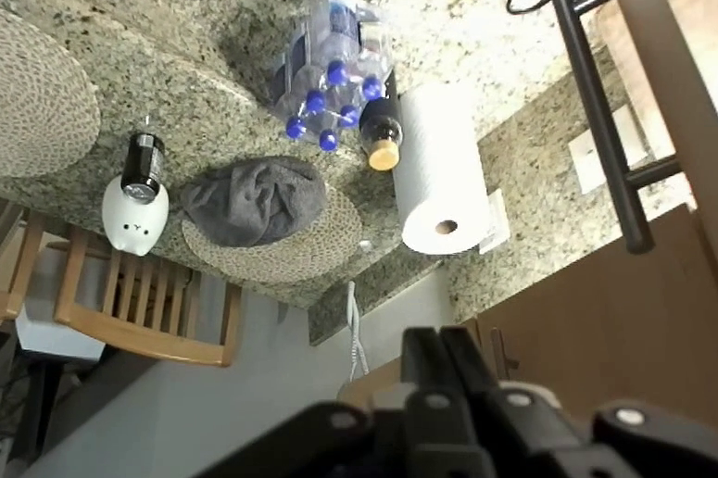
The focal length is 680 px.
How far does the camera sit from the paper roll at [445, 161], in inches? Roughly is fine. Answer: roughly 46 inches
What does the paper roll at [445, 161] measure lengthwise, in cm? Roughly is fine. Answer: roughly 31 centimeters
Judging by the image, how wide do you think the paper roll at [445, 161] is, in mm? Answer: roughly 156 millimeters
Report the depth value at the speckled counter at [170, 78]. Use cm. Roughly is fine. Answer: roughly 109 centimeters
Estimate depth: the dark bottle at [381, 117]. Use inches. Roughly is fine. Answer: roughly 44 inches
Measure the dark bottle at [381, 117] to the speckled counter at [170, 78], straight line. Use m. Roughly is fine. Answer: roughly 0.35 meters
